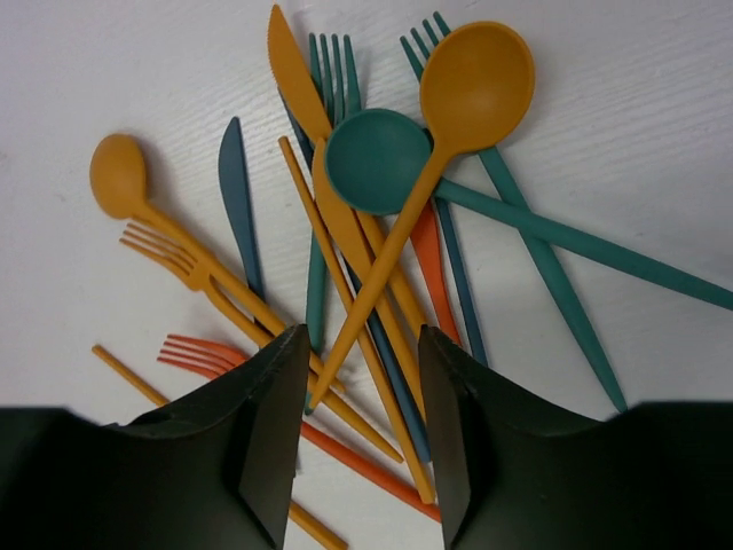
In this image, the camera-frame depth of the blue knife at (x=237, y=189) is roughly 21.3 centimeters.
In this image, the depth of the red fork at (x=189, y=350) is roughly 24.0 centimeters.
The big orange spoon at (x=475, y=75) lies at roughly 16.0 centimeters from the camera.
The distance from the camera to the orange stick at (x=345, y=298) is 20.1 centimeters.
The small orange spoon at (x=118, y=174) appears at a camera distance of 22.2 centimeters.
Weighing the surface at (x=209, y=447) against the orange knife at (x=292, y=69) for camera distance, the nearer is the surface at (x=209, y=447).
